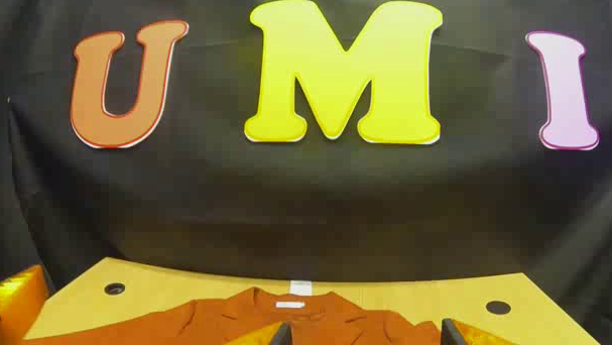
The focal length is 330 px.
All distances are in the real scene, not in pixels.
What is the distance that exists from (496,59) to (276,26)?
425 millimetres

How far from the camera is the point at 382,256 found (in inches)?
26.09

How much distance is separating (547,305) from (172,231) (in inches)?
33.30

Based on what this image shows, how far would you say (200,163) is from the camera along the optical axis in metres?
0.600

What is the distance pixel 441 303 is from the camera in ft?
1.916

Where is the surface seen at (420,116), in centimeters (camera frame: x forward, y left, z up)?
(54.5, -20.2, 11.6)

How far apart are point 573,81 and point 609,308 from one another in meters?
0.743

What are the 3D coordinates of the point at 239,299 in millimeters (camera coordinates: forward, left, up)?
(596, 143, -281)

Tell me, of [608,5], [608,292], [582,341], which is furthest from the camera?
[608,292]

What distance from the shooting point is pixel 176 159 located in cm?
60.2

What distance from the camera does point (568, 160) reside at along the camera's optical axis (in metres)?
0.537

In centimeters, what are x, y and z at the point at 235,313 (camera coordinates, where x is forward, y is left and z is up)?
(56.3, 14.7, -30.1)

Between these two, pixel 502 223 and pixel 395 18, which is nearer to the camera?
pixel 395 18

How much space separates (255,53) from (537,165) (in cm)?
61.9

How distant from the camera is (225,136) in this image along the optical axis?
0.586 m

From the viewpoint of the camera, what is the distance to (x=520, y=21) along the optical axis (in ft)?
1.637

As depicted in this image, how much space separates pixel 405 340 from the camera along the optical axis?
45.8 cm

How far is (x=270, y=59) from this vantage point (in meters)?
0.550

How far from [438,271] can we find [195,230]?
0.557 meters

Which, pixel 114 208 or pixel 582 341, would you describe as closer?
pixel 582 341

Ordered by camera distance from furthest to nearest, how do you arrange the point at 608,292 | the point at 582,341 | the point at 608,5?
1. the point at 608,292
2. the point at 608,5
3. the point at 582,341

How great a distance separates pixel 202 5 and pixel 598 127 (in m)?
0.907

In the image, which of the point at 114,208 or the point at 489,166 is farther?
the point at 114,208
